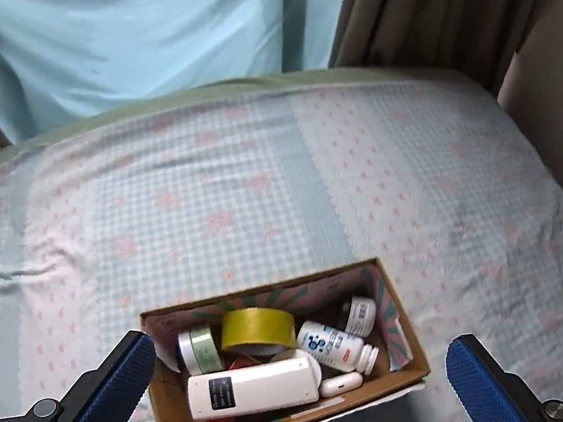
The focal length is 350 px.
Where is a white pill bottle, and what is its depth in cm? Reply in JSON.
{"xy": [335, 344], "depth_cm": 43.7}
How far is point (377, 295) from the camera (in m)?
0.47
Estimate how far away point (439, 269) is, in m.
0.55
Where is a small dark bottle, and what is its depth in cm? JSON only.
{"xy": [358, 315], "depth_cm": 45.4}
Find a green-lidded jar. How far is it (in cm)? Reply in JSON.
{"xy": [200, 350], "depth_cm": 40.8}
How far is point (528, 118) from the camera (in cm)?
87.8
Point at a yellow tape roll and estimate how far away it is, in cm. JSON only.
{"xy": [258, 327], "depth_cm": 40.8}
